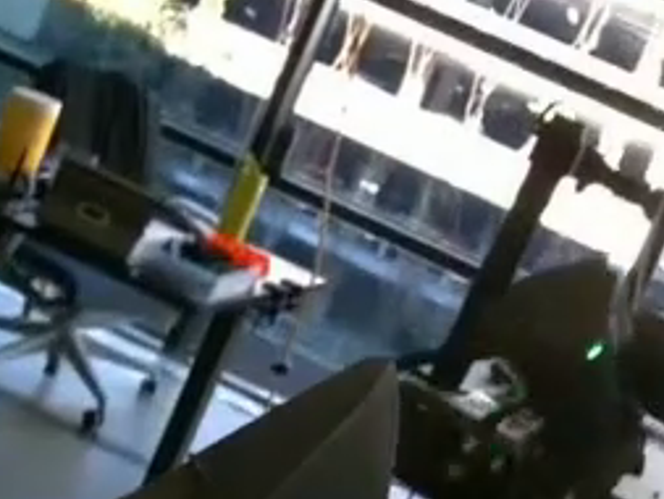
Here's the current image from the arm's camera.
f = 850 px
**pixel (255, 471) or pixel (263, 108) nearer to camera**
pixel (255, 471)

**pixel (48, 148) or pixel (237, 35) nearer to camera**
pixel (48, 148)

**How far into the scene is pixel (657, 253), counting from the camera?**
307 centimetres

**Is pixel (463, 250) at less than 700 centimetres from the camera? (yes/no)**
yes

**Tell me if pixel (371, 127) is nearer to the camera than 700 centimetres. (yes/no)**
yes

**Measure the straight-line distance from pixel (371, 127) to pixel (263, 108).**
45 centimetres

